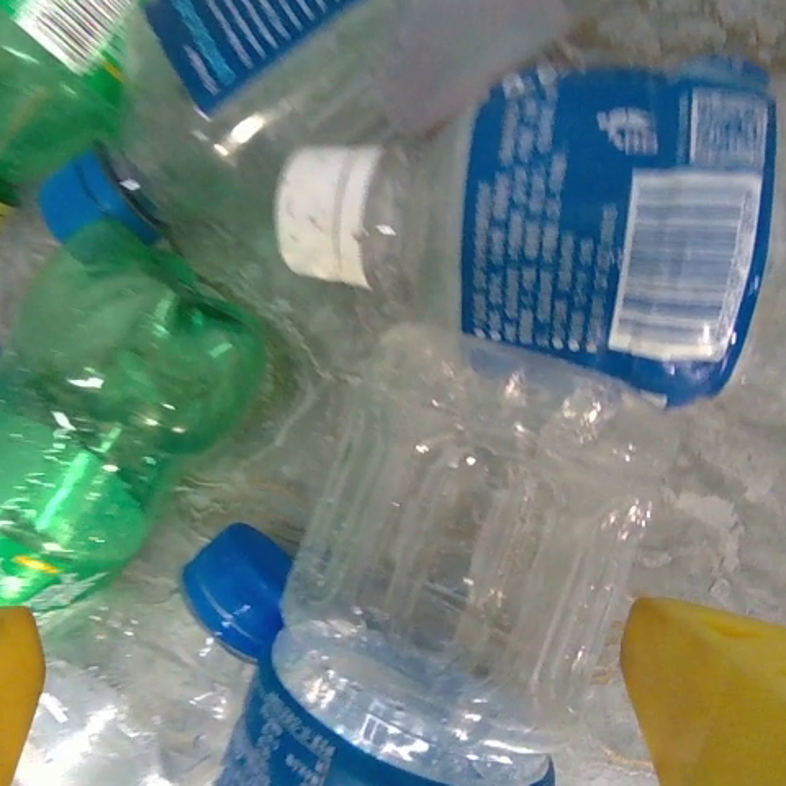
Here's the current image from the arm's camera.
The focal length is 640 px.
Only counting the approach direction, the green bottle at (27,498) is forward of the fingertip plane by 5.1 centimeters.
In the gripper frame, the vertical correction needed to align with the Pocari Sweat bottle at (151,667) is 8.2 centimeters down.
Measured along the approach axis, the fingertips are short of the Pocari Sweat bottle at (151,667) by 6.7 centimeters.
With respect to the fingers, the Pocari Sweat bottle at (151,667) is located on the left.
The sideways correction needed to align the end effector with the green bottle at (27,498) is 6.8 centimeters to the left.
